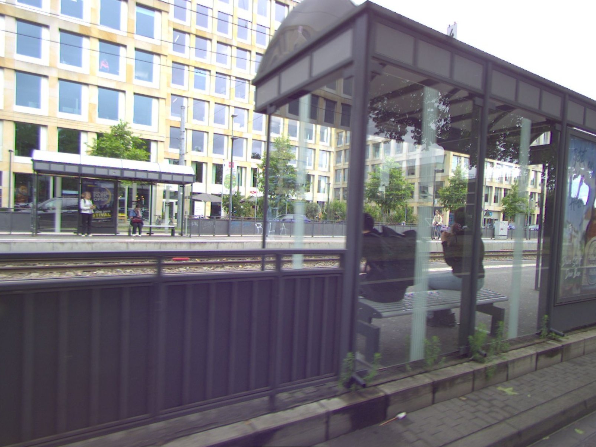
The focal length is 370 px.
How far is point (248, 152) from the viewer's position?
49.3 m

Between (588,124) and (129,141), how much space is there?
26.5 m

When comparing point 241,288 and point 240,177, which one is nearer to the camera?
point 241,288

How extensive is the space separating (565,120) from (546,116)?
0.46 m

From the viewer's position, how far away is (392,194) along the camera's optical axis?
3784 centimetres

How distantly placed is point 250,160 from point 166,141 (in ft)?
36.4

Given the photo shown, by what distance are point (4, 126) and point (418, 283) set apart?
112 feet

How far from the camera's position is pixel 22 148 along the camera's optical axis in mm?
56691

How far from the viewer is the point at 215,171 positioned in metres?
54.3

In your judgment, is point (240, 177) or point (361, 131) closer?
point (361, 131)

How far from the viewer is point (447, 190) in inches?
1814

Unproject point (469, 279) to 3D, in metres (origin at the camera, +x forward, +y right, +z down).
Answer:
(3.25, 1.50, 0.47)

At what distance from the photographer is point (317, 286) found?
5.70 m

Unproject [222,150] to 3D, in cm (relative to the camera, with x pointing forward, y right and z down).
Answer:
(4767, -982, -914)

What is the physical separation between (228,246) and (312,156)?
4332 cm

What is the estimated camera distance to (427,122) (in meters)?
2.90

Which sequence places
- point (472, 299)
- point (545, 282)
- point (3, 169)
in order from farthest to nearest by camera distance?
point (3, 169) → point (545, 282) → point (472, 299)

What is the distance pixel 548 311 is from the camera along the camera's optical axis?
407cm

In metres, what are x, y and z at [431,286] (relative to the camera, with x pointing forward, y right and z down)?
(4.12, 1.48, 0.67)

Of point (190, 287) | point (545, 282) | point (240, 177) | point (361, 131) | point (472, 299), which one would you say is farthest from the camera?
point (240, 177)

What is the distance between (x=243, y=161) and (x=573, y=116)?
46440 millimetres

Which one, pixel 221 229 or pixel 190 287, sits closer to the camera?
pixel 190 287

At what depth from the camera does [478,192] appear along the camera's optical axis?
3240 mm
